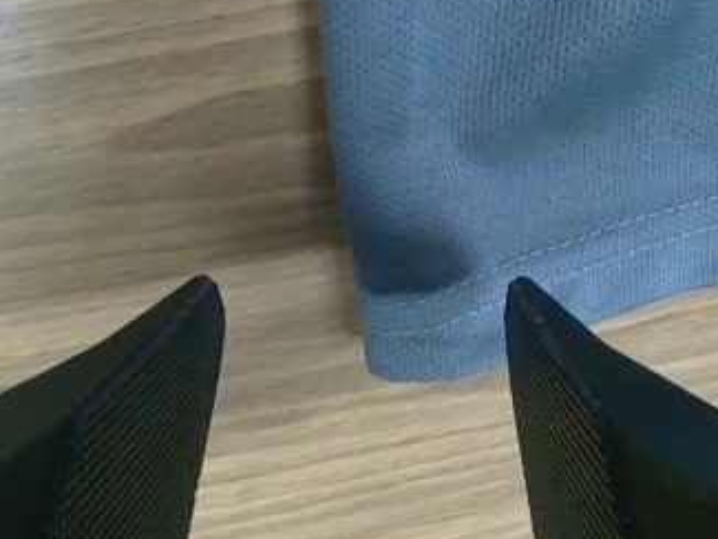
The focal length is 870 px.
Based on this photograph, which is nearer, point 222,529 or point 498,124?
point 498,124

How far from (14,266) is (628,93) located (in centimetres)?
11.1

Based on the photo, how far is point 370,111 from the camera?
0.141 m

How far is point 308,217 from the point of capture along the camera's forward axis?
15.8cm

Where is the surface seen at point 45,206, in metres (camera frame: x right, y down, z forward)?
(-0.052, -0.011, 0.146)

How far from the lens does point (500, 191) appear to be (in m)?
0.157

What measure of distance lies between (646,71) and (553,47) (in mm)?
19

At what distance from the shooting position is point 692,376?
0.209 metres

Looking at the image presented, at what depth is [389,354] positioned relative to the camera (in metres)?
0.168

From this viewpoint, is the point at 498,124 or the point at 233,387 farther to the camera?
the point at 233,387

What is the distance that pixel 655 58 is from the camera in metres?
0.146

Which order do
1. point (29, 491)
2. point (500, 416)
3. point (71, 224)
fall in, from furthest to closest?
point (500, 416) > point (71, 224) > point (29, 491)

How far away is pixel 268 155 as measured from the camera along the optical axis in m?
0.148

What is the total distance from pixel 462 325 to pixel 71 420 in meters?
0.093

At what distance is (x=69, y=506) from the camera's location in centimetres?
8.5

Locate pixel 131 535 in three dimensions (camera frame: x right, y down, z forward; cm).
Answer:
(-2.6, 3.1, 10.5)

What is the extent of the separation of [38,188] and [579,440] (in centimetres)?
9.6

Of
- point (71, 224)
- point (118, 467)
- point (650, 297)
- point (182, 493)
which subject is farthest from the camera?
point (650, 297)

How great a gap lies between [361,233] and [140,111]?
0.143 ft

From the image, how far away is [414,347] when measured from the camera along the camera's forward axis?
0.168m

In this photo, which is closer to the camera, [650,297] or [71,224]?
[71,224]

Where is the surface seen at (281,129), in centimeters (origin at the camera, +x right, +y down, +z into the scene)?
(-1.3, -2.4, 14.5)

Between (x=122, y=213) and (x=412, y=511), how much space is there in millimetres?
111
